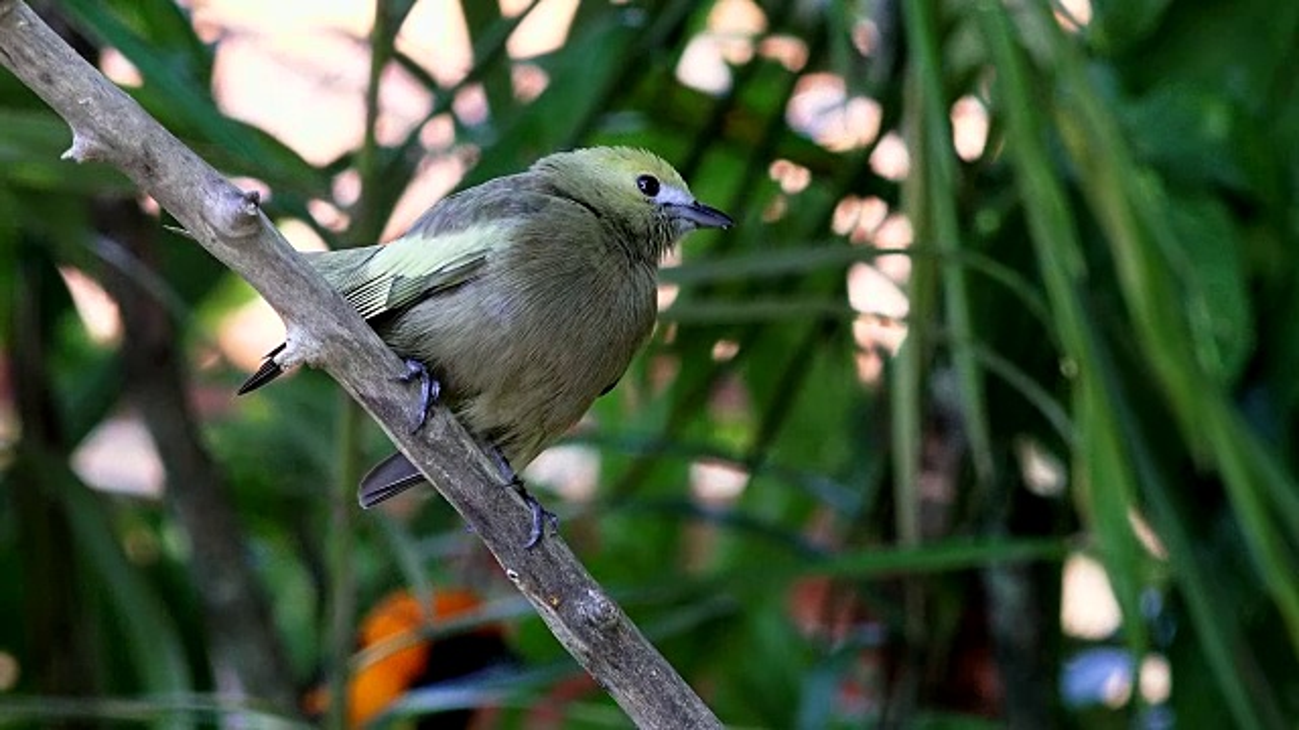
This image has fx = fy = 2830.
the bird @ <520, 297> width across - 5.6 centimeters.
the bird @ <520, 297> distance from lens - 62.6 centimeters.
